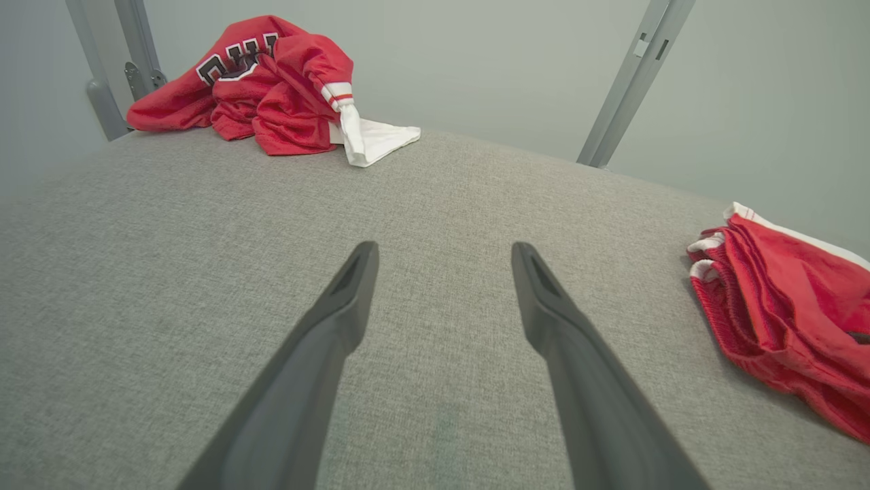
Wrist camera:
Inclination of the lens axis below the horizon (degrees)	44
